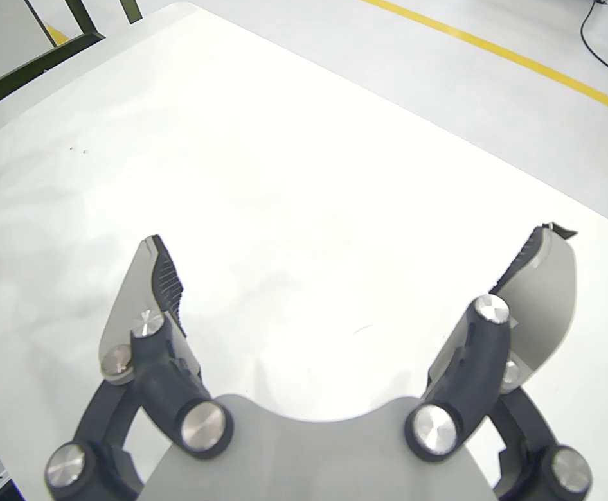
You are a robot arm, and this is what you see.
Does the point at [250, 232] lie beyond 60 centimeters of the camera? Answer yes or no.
no
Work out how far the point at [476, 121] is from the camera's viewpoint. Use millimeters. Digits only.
1258
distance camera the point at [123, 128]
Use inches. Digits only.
17.3
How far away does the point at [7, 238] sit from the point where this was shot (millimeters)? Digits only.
378
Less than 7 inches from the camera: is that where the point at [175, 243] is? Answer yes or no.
no
